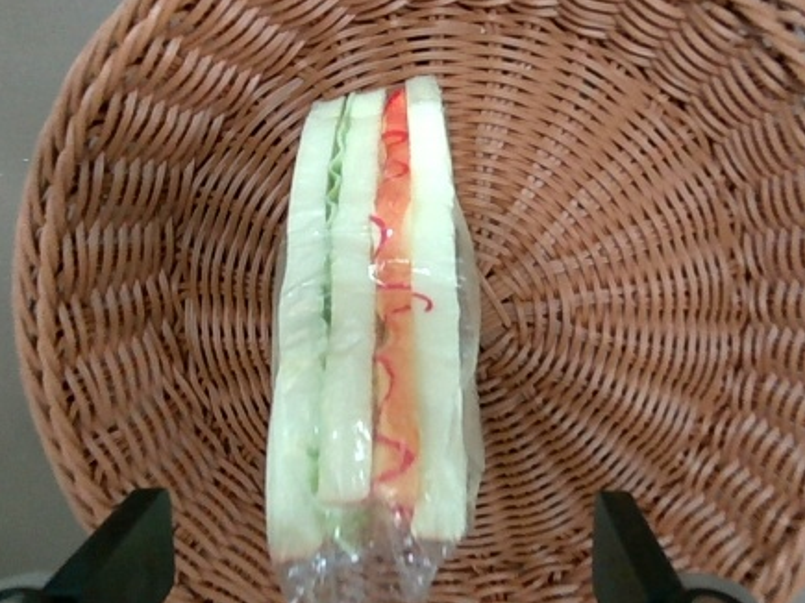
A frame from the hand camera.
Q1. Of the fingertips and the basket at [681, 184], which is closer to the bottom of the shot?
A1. the fingertips

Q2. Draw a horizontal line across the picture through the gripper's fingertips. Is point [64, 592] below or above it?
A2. below

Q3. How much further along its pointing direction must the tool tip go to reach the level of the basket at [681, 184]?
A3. 11.0 centimeters

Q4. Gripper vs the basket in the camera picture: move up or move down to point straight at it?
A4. up

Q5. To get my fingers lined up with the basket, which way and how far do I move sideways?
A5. 10.0 centimeters to the right

